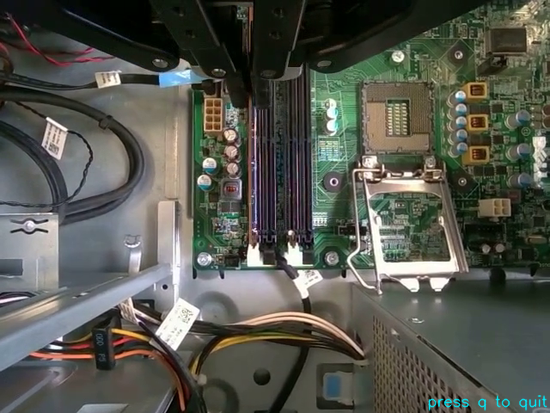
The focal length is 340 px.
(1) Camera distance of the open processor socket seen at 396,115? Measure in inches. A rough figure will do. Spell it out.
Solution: eight inches
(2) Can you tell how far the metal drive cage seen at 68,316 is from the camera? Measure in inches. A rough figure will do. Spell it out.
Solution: four inches
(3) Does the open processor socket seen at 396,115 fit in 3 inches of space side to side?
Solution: yes
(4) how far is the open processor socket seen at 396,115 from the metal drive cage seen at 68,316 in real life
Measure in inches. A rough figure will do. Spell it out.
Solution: seven inches
